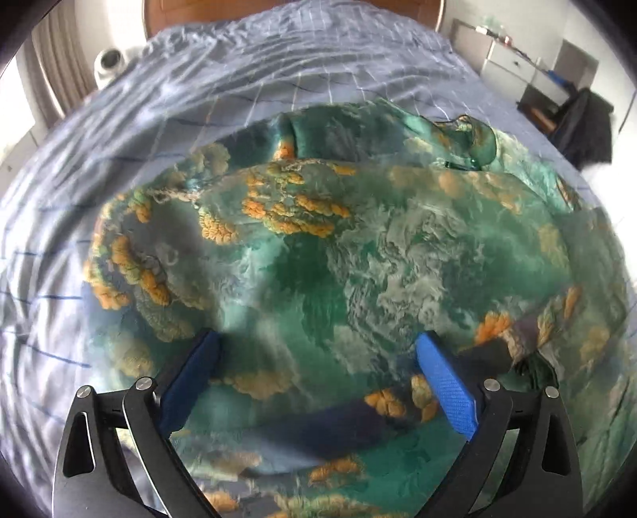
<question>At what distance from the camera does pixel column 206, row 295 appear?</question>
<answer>Along the camera's viewing axis, pixel column 206, row 295 is 11.6 centimeters out.</answer>
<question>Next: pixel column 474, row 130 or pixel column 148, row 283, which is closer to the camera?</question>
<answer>Of pixel column 148, row 283 and pixel column 474, row 130, the one nearer the lens is pixel column 148, row 283.</answer>
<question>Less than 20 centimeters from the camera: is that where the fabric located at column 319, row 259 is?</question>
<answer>Yes.</answer>
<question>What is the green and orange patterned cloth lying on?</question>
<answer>It is lying on the bed.</answer>
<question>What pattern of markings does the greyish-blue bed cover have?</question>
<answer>Crossing lines, like a grid</answer>
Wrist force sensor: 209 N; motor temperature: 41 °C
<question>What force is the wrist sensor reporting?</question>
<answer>The wrist sensor is reporting a force of 209 N.</answer>
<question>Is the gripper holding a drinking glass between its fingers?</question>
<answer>No, there is no drinking glass between the gripper's fingers.</answer>
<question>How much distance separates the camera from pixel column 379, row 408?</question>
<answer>The estimated depth of pixel column 379, row 408 from the camera is 9.7 centimeters.</answer>
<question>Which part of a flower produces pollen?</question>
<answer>The anther, part of the stamen</answer>
